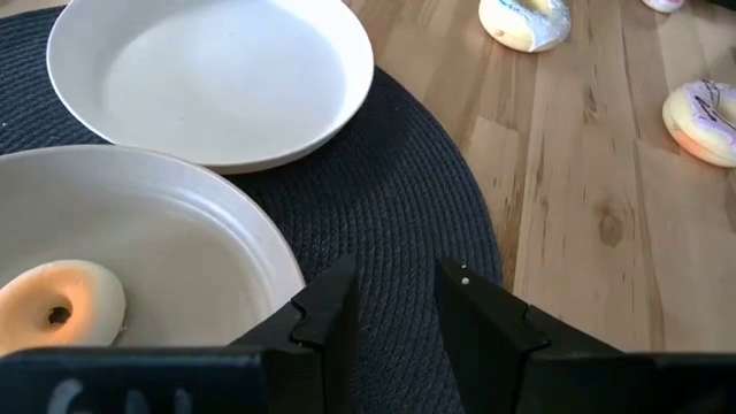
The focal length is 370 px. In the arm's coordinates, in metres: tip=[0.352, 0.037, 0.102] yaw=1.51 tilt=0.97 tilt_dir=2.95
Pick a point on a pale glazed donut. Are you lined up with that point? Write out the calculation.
Pale glazed donut: pixel (58, 309)
Going straight down, the gripper lands at: (357, 355)
Gap right in the image ≈ -0.130 m
Gap up in the image ≈ 0.007 m
Image right, in the arm's axes = (cos(yaw), sin(yaw)) = (cos(1.51), sin(1.51)) = (0.061, 0.998)
Image up, in the arm's axes = (-sin(yaw), cos(yaw)) = (-0.998, 0.061)
Move = gap right * image right + gap up * image up = -0.130 * (0.061, 0.998) + 0.007 * (-0.998, 0.061) = (-0.015, -0.129) m
New position = tip + move = (0.352, 0.037) + (-0.015, -0.129) = (0.337, -0.092) m
Distance to move = sqrt((-0.015)^2 + (-0.129)^2) = 0.130 m
Lined up (within 0.02 m)? 0.130 >= 0.02, so no
